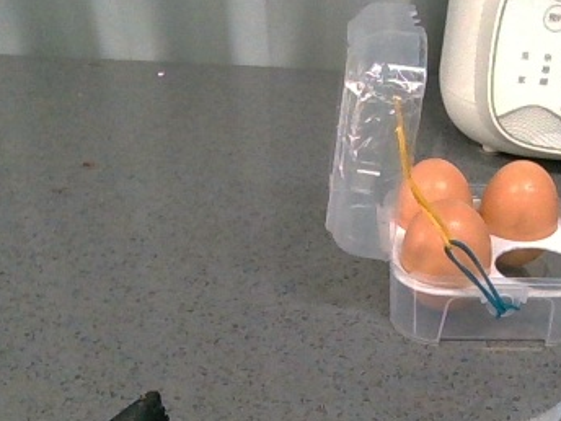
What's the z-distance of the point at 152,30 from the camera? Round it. 30 inches.
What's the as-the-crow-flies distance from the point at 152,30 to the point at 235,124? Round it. 9 inches.
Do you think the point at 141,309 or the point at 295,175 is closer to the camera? The point at 141,309.
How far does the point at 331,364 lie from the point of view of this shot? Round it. 12 inches.
